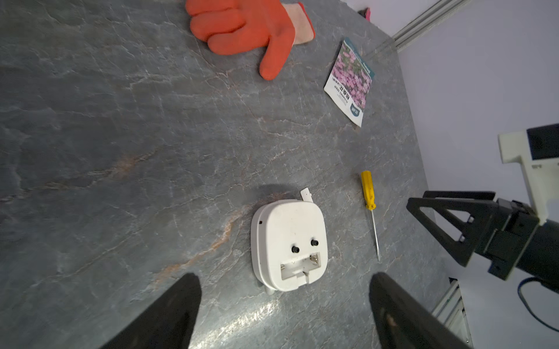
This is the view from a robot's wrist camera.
Measured left/right from the fingertips, the screwdriver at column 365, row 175 sits 15.6 cm to the right.
Ignoring sideways offset, the screwdriver is ahead of the fingertips along the gripper's axis by 26.2 cm.
